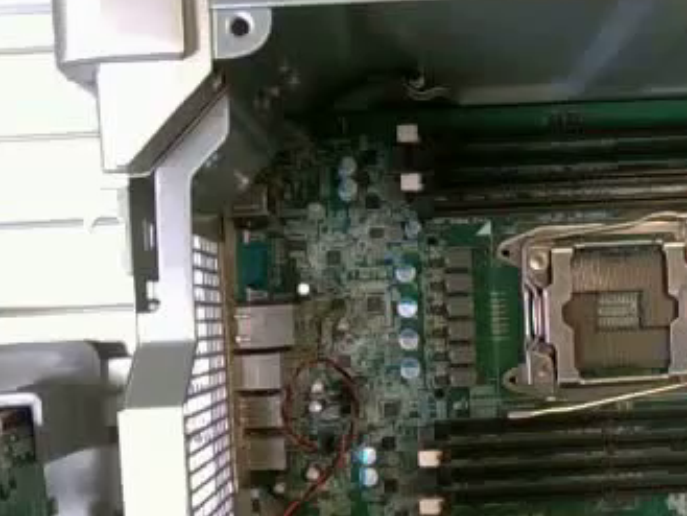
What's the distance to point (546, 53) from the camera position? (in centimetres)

29.0 centimetres or so.

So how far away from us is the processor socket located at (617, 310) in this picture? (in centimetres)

The depth is 34.7 centimetres.

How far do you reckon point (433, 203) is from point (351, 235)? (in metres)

Somewhere around 0.038 metres.

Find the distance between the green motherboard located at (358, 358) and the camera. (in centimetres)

I'd say 35.7 centimetres.

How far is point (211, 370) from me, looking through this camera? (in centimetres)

Its depth is about 30.2 centimetres.

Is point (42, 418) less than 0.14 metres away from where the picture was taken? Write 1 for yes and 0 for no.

0

